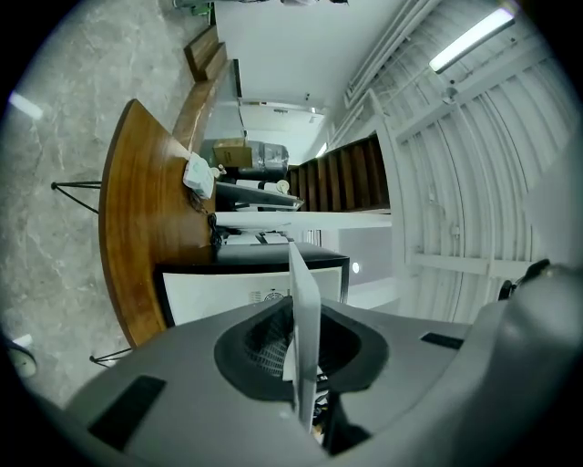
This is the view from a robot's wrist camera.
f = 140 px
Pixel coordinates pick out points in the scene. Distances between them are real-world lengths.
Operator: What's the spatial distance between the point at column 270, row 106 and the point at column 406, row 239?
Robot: About 3.63 metres.
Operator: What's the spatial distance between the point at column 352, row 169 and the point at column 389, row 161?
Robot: About 0.79 metres.
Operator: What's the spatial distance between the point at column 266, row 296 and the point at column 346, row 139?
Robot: About 3.34 metres.
